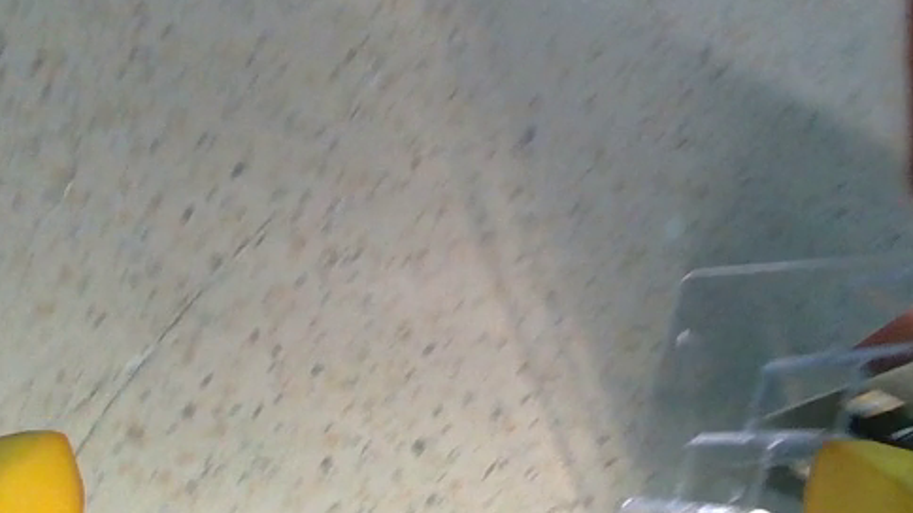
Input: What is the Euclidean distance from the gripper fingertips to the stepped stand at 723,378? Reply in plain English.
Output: It measures 19.7 centimeters.
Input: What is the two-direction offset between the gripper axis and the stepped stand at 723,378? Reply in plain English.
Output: Move the gripper 10.0 centimeters to the right and 9.9 centimeters down.
